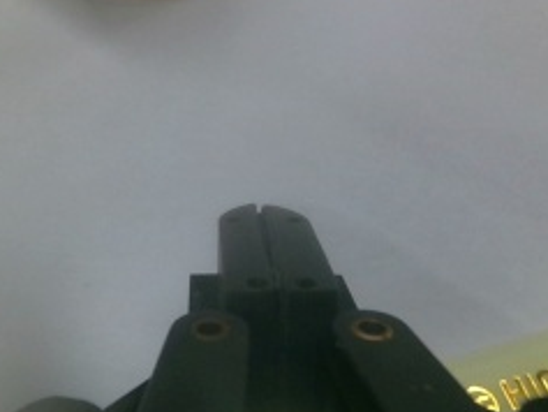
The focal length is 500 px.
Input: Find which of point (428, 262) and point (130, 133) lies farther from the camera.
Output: point (130, 133)
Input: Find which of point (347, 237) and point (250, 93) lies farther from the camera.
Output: point (250, 93)
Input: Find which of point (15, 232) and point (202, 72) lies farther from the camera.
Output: point (202, 72)
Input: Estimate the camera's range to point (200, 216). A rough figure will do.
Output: 0.17 meters
